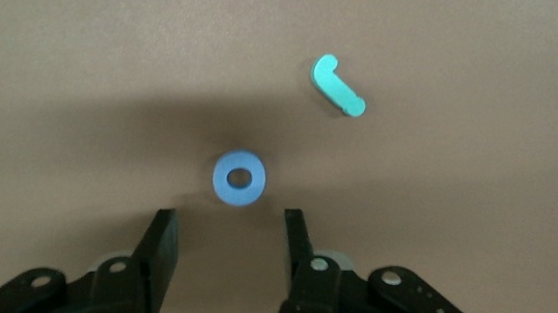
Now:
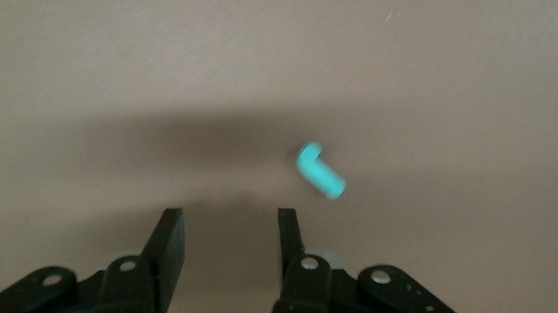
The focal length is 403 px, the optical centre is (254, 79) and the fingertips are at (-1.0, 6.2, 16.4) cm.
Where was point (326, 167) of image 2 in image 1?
[343, 83]
